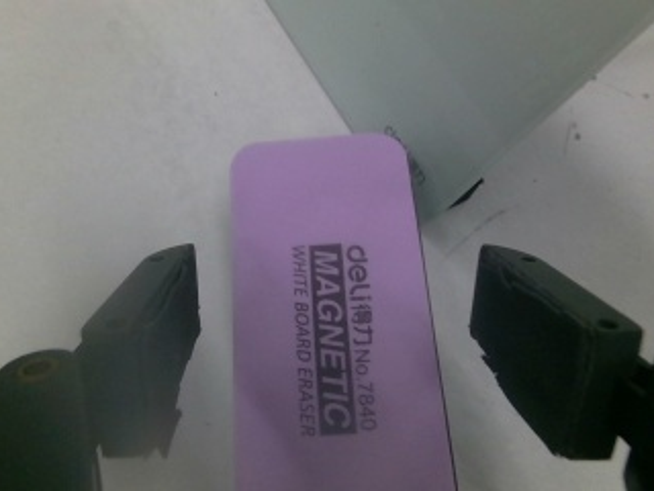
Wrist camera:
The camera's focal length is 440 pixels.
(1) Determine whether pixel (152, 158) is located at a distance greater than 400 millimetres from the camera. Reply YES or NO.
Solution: NO
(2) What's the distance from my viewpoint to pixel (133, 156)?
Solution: 154 millimetres
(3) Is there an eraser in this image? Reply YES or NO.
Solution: YES
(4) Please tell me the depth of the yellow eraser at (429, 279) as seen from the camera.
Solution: I can't see the yellow eraser here.
